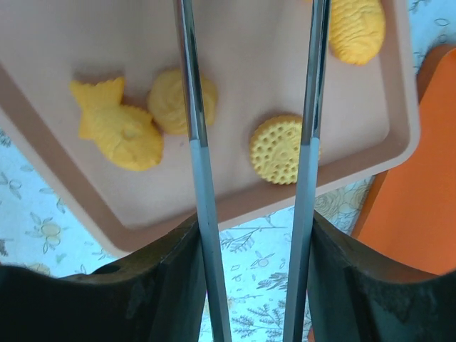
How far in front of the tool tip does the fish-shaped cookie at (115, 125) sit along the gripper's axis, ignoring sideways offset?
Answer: 0.051 metres
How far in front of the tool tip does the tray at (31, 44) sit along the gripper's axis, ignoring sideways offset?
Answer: 0.077 metres
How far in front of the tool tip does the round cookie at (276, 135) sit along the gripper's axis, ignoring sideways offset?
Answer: 0.063 metres
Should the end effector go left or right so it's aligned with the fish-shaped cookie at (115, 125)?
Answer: Left
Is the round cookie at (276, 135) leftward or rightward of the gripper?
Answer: Right
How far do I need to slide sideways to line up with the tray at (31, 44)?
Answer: 0.121 metres left
